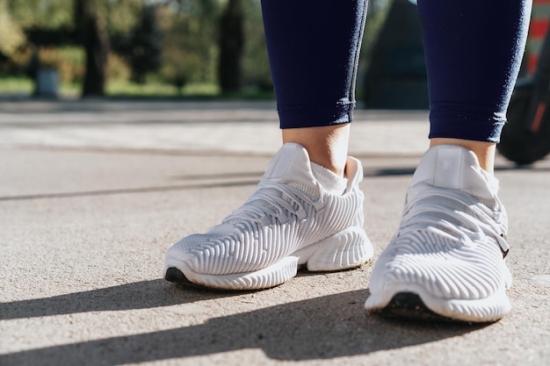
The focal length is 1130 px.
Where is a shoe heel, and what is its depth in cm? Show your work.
Pixel: (338, 251)
Endpoints: (300, 261), (370, 242)
Apparent size = √((370 − 300)² + (261 − 242)²) = 73 px
Real size ≈ 8.1 cm
Distance = focal length × real size / apparent size = 1130 × 8.1 / 73 = 125.4 cm
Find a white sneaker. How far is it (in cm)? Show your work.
Pixel: (278, 231)
Endpoints: (164, 276), (363, 196)
Apparent size = √((363 − 164)² + (276 − 196)²) = 214 px
Real size ≈ 23.0 cm
Distance = focal length × real size / apparent size = 1130 × 23.0 / 214 = 121.4 cm
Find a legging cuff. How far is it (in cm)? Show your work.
Pixel: (315, 114)
Endpoints: (279, 118), (352, 111)
Apparent size = √((352 − 279)² + (118 − 111)²) = 73 px
Real size ≈ 8.0 cm
Distance = focal length × real size / apparent size = 1130 × 8.0 / 73 = 123.8 cm
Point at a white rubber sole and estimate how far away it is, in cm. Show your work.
Pixel: (288, 266)
Endpoints: (169, 280), (371, 247)
Apparent size = √((371 − 169)² + (280 − 247)²) = 205 px
Real size ≈ 22.8 cm
Distance = focal length × real size / apparent size = 1130 × 22.8 / 205 = 125.7 cm
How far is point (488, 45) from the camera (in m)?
1.128
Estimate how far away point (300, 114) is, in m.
1.225
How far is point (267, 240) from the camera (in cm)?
118.0
